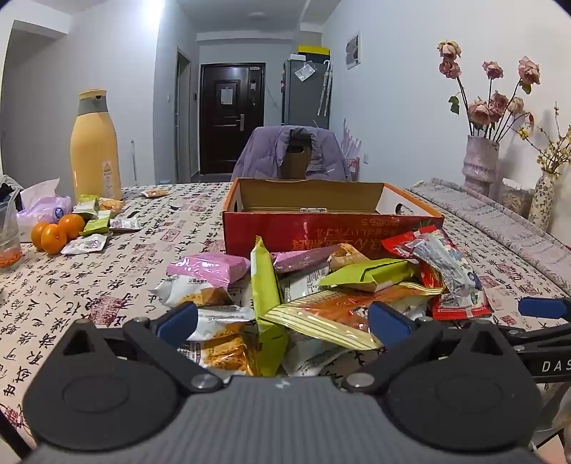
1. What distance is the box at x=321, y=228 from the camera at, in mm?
344 mm.
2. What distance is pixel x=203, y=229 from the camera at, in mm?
457 mm.
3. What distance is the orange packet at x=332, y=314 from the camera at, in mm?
187 mm.
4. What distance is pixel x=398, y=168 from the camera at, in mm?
1539 mm.
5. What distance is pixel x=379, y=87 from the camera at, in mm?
1653 mm.
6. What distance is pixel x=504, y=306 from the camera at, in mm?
255 mm.
